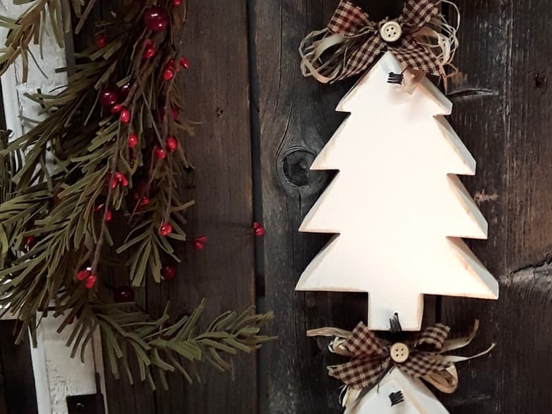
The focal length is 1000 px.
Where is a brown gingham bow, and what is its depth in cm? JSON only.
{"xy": [409, 356], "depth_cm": 73.1}
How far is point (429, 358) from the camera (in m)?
0.726
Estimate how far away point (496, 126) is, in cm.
74.2
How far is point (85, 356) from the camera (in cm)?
72.1
